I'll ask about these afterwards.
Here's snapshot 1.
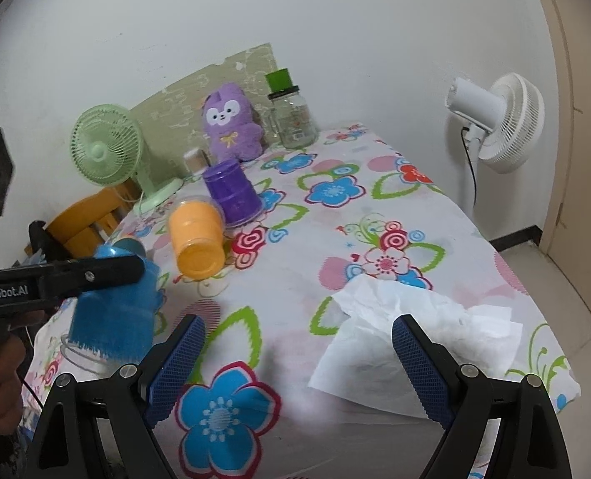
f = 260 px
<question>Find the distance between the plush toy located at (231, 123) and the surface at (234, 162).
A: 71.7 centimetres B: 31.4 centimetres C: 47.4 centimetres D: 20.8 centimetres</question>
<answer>B</answer>
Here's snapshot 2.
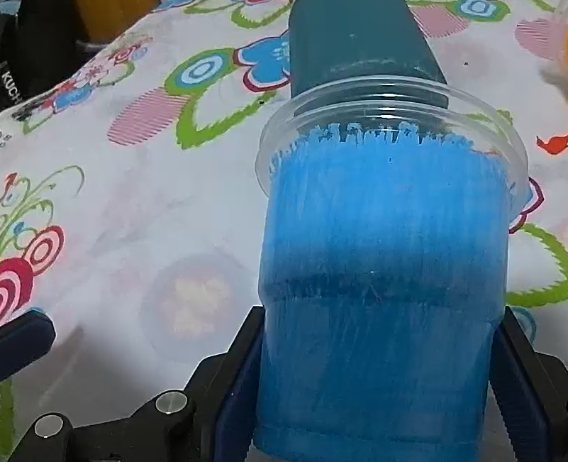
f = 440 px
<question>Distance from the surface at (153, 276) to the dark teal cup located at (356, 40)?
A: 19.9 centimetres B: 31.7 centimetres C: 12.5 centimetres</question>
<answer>C</answer>
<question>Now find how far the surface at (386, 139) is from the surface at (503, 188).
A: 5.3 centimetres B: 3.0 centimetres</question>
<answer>B</answer>
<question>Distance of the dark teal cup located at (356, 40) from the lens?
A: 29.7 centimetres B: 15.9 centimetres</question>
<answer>B</answer>
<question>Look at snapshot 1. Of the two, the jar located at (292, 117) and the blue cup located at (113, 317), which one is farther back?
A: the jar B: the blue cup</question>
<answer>A</answer>
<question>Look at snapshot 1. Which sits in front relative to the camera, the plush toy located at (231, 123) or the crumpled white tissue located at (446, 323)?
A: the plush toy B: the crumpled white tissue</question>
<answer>B</answer>
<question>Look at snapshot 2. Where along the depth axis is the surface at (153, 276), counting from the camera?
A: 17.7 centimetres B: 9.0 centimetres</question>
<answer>A</answer>
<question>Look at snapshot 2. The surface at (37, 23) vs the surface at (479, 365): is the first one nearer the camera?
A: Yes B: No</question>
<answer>B</answer>
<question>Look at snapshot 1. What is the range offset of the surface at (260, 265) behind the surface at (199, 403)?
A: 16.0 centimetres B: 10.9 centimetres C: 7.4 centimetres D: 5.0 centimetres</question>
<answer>B</answer>
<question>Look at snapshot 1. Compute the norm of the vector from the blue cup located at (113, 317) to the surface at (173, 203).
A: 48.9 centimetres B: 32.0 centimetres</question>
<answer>A</answer>
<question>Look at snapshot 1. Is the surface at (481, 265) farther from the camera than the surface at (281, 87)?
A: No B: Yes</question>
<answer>A</answer>
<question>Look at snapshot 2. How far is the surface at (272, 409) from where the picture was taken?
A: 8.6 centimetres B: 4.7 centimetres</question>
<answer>A</answer>
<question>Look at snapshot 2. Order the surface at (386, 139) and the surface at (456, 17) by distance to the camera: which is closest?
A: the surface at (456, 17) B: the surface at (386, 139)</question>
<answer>B</answer>
